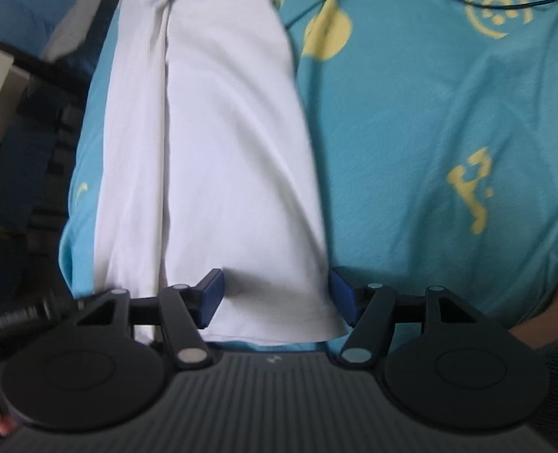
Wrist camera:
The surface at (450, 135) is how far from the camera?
The surface at (450, 135) sits about 14.2 cm away.

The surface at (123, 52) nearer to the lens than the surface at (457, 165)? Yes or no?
No

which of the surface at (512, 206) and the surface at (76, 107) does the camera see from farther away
The surface at (76, 107) lies farther out.

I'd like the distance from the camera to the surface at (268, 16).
Depth: 20.0 cm.

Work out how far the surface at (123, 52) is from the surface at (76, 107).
Roughly 97.0 cm in a straight line.

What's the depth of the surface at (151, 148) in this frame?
It's 21.8 cm away.

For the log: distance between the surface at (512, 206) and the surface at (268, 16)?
Somewhere around 24.5 cm.

